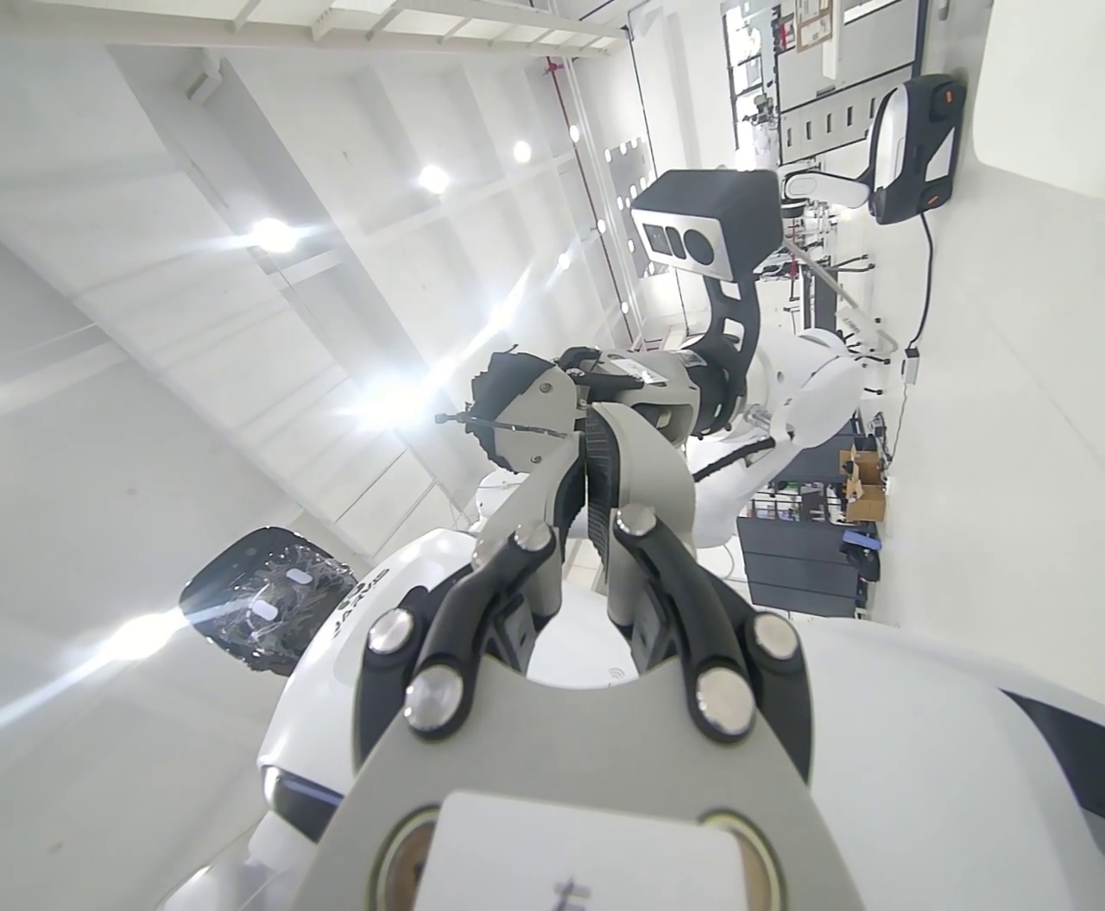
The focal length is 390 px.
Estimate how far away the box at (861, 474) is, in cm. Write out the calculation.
Real span ≈ 74.1 cm
Edges: (859, 450), (867, 520)
Span in the image = sqrt((867 - 859)^2 + (520 - 450)^2) = 70 px
Depth = focal length * real span / span in the image = 390 * 74.1 / 70 = 412.8 cm
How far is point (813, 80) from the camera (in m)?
2.570
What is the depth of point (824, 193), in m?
2.445
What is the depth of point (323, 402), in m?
4.377
